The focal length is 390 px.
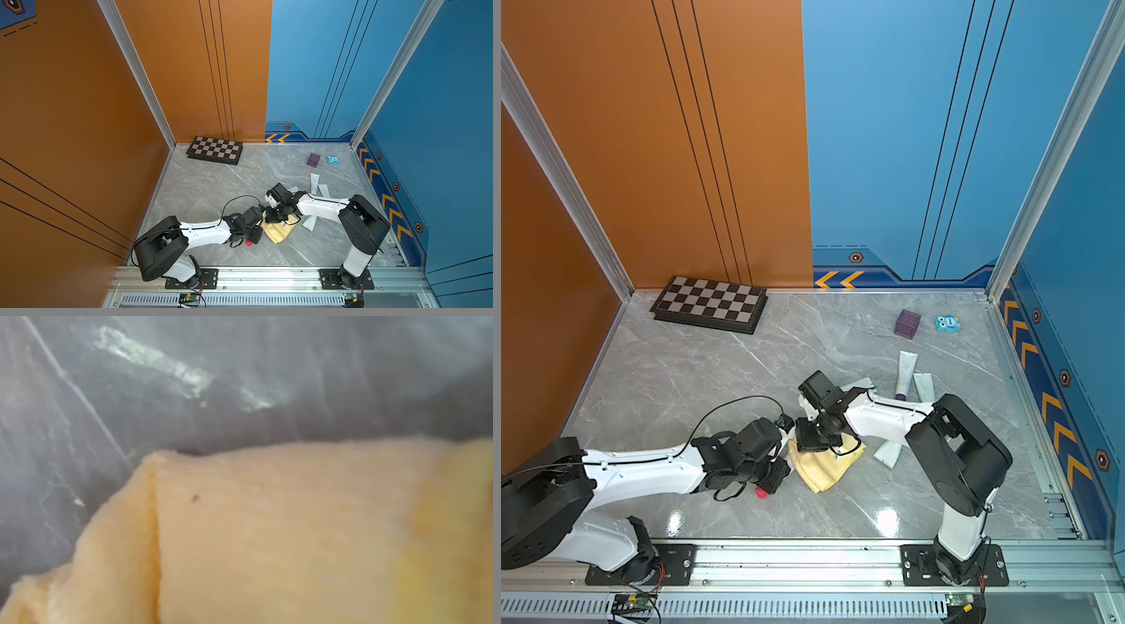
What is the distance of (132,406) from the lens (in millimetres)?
88

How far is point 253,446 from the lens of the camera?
0.084 m

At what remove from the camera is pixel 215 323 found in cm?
7.7

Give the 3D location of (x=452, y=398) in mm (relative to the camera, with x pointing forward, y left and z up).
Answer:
(73, -31, 11)

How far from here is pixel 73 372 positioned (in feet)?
0.289

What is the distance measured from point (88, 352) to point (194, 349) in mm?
27

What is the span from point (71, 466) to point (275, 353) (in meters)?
0.060

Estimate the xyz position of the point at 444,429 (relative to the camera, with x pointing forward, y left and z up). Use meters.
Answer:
(0.075, -0.031, 0.007)

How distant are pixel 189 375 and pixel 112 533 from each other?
0.114ft

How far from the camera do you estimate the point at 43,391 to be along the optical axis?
9.2 cm

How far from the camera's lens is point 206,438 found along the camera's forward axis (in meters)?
0.086

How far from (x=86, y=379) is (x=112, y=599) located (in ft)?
0.158

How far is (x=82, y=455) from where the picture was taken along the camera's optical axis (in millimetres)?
96

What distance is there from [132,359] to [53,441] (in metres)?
0.034

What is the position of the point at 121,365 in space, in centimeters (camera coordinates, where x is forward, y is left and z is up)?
(8.5, 2.9, 2.3)

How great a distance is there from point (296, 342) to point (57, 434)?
0.210 ft

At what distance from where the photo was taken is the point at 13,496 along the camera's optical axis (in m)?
0.108

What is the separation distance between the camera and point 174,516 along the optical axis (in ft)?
0.249
